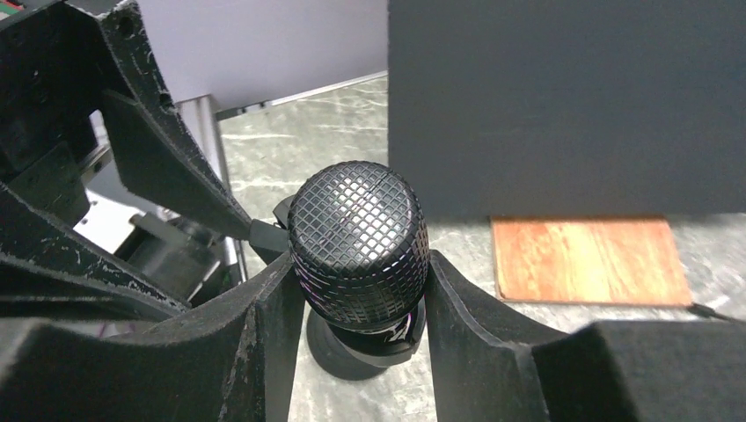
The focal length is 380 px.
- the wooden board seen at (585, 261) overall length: 22 cm
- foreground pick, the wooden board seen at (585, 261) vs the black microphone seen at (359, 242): the black microphone
